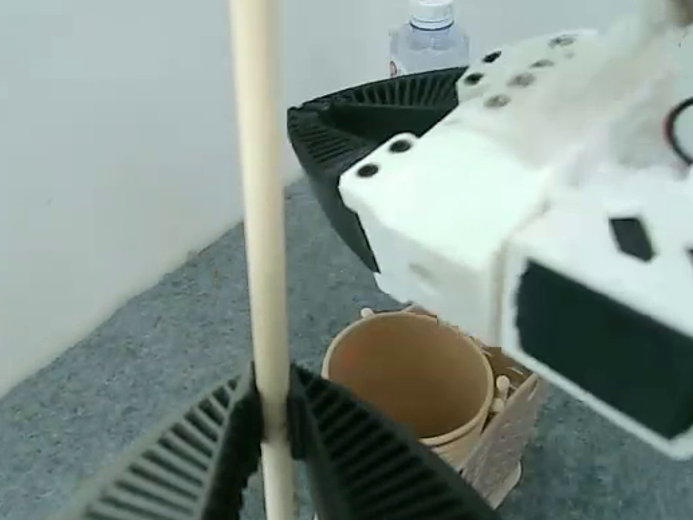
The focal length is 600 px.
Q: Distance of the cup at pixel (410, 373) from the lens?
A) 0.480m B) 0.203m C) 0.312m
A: C) 0.312m
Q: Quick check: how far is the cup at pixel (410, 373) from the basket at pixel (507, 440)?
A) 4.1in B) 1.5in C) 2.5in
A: C) 2.5in
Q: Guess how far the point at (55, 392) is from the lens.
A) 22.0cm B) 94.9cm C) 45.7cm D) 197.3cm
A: C) 45.7cm
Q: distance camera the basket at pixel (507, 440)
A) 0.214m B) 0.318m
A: B) 0.318m
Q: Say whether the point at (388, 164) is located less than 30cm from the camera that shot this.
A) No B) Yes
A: B) Yes
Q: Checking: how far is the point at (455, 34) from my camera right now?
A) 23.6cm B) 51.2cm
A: B) 51.2cm
